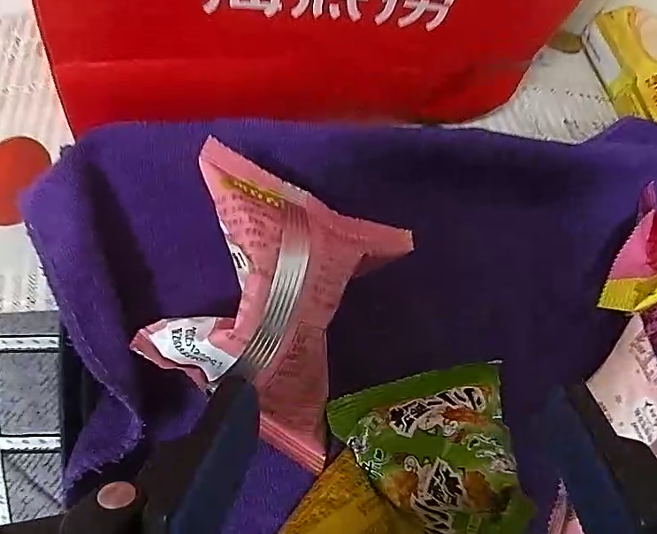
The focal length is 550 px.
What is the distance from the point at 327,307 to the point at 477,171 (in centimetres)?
11.6

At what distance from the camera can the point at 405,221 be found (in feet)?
0.78

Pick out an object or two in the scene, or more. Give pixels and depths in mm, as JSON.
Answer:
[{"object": "pink packet", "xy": [285, 288], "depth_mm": 159}, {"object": "purple cloth", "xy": [484, 200], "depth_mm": 247}, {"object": "green snack packet", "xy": [444, 469], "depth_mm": 162}]

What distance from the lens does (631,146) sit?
263 mm

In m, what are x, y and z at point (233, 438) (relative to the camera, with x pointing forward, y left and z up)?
(0.102, 0.019, -0.033)

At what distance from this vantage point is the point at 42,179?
0.19 meters

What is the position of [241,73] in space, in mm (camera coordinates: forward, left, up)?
(218, 38, 81)

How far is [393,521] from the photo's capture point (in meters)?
0.17

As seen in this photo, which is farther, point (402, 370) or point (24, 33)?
point (24, 33)

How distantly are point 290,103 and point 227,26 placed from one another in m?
0.05

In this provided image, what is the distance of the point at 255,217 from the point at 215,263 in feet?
0.20

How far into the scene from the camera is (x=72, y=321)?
6.78 inches

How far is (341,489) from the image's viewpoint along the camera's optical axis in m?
0.17

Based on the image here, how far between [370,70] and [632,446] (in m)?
0.19

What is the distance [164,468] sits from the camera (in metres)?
0.09

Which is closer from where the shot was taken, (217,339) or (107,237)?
(217,339)

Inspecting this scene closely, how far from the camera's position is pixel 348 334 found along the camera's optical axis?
21.9 centimetres
